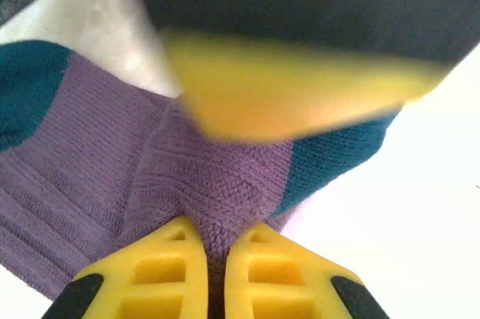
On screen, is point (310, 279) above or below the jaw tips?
below
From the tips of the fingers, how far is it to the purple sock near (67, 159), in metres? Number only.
0.065
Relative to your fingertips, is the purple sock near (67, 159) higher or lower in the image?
higher
